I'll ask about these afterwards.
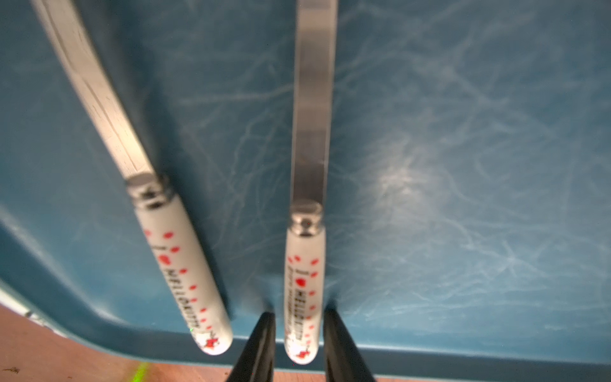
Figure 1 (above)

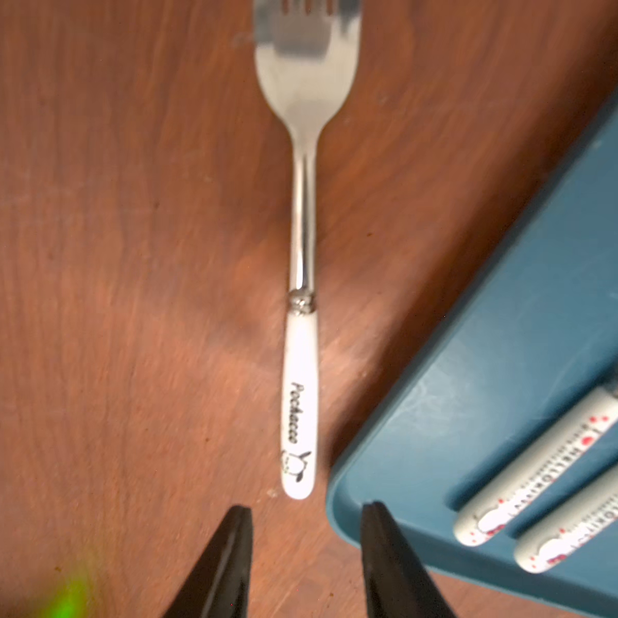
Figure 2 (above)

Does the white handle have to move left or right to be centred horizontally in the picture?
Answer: left
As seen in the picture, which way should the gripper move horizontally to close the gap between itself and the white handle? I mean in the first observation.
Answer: left
